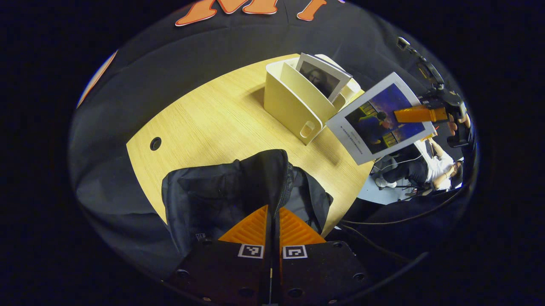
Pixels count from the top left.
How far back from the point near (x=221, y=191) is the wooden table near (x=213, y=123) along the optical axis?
Estimated 12.3 cm.
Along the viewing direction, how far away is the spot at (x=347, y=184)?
Estimated at 41.0 cm.
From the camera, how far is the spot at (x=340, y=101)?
38.9 cm, roughly.
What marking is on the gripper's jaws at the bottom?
Black-and-white square markers
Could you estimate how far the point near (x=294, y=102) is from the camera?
It's about 32.7 cm away.
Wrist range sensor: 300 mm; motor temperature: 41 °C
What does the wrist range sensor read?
300 mm
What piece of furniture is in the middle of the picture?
Table
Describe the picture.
A fisheye view shows a gripper with orange fingertips over dark fabric on a light wooden table, with a cream file holder and another gripper holding a sheet with a picture on it.
